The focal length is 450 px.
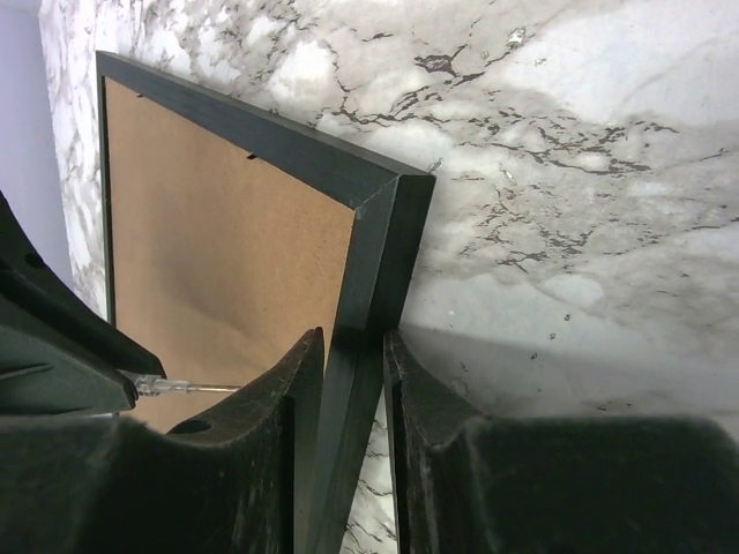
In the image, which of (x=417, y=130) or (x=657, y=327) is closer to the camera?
(x=657, y=327)

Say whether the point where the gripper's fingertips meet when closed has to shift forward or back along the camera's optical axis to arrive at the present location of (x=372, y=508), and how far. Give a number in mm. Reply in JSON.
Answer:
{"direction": "forward", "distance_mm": 26}

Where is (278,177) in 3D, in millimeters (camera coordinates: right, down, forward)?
(-36, -39, 172)

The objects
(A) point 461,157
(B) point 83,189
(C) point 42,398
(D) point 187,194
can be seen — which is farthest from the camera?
(B) point 83,189

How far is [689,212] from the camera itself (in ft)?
0.281

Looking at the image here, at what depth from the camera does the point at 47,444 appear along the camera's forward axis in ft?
0.108

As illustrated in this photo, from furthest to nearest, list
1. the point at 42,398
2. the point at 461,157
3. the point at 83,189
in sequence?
1. the point at 83,189
2. the point at 42,398
3. the point at 461,157

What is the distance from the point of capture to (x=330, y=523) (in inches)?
7.11

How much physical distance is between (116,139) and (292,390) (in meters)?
0.323

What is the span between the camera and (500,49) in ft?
0.362

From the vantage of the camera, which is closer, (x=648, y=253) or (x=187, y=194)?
(x=648, y=253)

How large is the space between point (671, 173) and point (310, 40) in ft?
0.434

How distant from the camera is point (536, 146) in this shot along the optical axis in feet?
0.350

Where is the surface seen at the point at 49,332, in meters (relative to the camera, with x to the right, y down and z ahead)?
(-0.131, 0.021, 0.181)

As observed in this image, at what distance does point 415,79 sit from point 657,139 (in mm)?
69

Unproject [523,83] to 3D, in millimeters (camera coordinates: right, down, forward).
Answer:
(36, -47, 107)

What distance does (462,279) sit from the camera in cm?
12.8

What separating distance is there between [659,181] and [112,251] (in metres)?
0.411

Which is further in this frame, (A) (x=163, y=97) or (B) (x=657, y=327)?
(A) (x=163, y=97)

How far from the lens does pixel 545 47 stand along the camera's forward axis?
0.334 ft

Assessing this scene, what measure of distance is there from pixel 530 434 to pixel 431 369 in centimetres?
11.0

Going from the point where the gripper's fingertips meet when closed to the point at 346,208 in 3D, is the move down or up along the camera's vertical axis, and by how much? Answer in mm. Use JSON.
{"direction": "up", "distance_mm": 42}

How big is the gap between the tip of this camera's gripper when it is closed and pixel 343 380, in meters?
0.015

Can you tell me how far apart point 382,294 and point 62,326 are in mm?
146

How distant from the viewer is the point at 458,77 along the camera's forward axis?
4.73 inches

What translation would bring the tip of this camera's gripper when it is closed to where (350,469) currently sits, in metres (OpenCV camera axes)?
(-0.003, 0.052, 0.022)

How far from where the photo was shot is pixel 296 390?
0.095 meters
